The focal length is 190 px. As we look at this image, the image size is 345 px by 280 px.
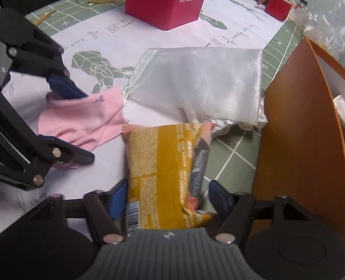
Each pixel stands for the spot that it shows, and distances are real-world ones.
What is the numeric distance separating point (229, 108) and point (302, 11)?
599 mm

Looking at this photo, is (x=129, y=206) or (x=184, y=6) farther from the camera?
(x=184, y=6)

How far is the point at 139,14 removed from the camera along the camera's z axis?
0.982 feet

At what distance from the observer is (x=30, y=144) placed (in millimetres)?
95

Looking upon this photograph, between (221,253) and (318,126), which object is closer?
(221,253)

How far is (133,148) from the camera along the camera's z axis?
5.57 inches

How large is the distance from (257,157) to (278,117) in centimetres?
5.2

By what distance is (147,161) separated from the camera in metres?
0.129

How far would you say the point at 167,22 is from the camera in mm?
283

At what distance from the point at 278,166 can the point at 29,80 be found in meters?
0.310

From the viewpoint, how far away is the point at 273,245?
48 millimetres

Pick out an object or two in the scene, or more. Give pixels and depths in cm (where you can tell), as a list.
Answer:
- pink cloth (84, 122): 16.7 cm
- white mesh cloth (198, 82)
- yellow snack packet (159, 170): 12.2 cm
- orange box (297, 133): 13.9 cm

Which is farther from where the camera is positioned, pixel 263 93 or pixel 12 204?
pixel 263 93

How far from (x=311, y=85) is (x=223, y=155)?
11.7 centimetres

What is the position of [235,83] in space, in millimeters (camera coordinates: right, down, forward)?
(67, -60, 188)

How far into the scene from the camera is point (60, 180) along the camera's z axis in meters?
0.151

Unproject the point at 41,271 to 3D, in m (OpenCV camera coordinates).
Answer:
(-0.036, 0.037, 0.034)

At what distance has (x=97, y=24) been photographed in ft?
0.918
